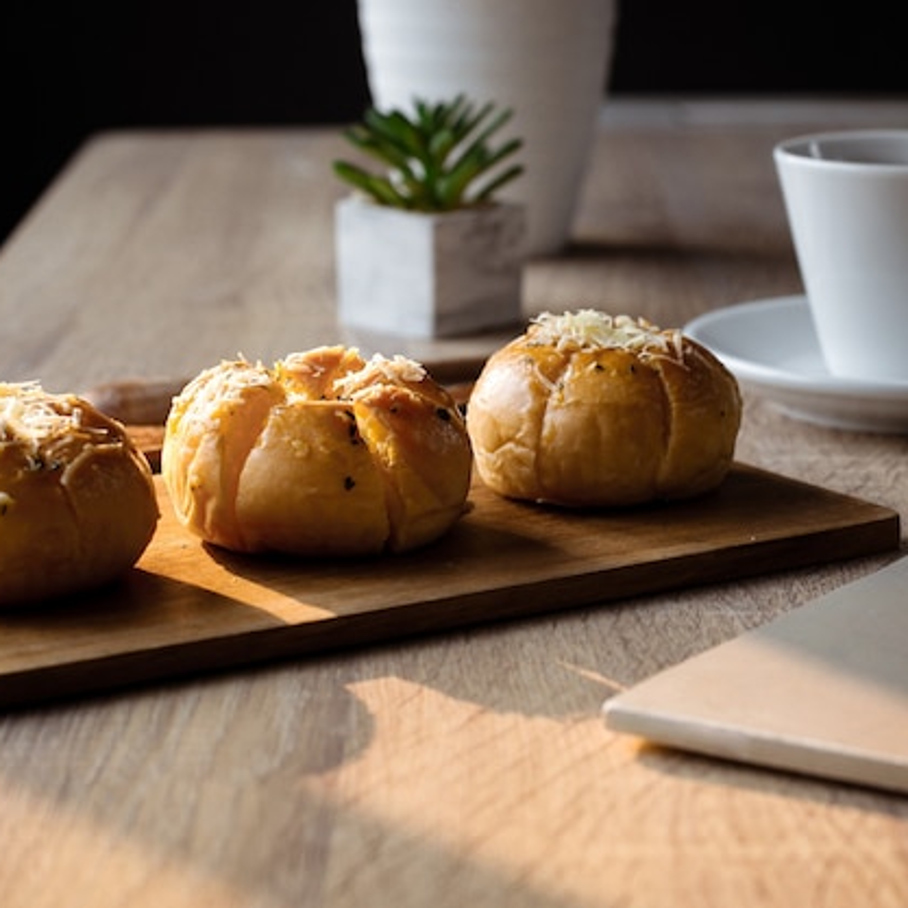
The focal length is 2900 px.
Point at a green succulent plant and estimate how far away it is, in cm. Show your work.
Position in the image: (432, 155)
Edge pixels: (334, 162), (521, 144)
Span in pixels = sqrt((521 - 334)^2 + (162 - 144)^2) = 188 px
Real span: about 7.6 cm
Distance from the camera = focal length * real span / span in pixels = 2900 * 7.6 / 188 = 117.2 cm
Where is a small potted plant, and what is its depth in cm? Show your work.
Position in the image: (430, 223)
Edge pixels: (425, 336), (436, 103)
Span in pixels = sqrt((436 - 425)^2 + (336 - 103)^2) = 233 px
Real span: about 9.5 cm
Distance from the camera = focal length * real span / span in pixels = 2900 * 9.5 / 233 = 118.2 cm
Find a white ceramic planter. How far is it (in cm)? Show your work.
Position in the image: (430, 268)
Edge pixels: (338, 266), (521, 271)
Span in pixels = sqrt((521 - 338)^2 + (271 - 266)^2) = 183 px
Real span: about 7.5 cm
Distance from the camera = focal length * real span / span in pixels = 2900 * 7.5 / 183 = 118.9 cm
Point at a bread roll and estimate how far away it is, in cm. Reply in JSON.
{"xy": [1, 501], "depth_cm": 81.0}
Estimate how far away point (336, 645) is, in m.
0.818
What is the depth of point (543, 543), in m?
0.873
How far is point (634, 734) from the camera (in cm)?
76.5
